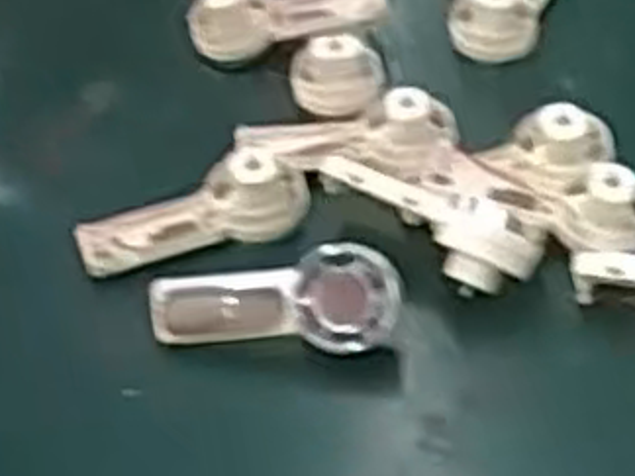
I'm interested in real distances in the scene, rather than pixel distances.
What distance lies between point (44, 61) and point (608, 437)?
1.116ft

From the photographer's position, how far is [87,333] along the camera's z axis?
55.3 cm

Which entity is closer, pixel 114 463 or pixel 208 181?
pixel 114 463

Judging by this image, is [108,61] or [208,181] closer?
[208,181]

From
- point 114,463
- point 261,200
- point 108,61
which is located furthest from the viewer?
point 108,61

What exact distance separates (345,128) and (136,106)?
10.5cm

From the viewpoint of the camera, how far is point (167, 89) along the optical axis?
65.3 cm

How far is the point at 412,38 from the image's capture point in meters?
0.67

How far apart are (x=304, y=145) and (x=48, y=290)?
12.5 cm

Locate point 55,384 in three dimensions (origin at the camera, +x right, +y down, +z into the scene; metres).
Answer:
(-0.099, 0.055, 0.538)

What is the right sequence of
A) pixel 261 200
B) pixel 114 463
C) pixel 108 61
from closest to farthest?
pixel 114 463
pixel 261 200
pixel 108 61

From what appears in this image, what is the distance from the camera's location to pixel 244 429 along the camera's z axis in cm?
51.9

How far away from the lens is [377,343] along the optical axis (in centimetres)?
52.3

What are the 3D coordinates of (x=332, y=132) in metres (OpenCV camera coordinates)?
(0.007, -0.046, 0.606)

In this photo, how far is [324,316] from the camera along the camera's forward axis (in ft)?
1.71

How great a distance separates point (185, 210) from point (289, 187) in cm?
4.4

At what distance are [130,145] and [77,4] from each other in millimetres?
123

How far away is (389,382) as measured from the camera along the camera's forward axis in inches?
20.73

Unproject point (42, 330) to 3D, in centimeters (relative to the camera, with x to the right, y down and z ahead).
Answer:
(-10.8, 3.6, 55.4)

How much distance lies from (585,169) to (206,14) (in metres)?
0.20

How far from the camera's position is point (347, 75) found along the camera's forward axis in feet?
2.04

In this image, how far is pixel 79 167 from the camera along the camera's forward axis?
619mm
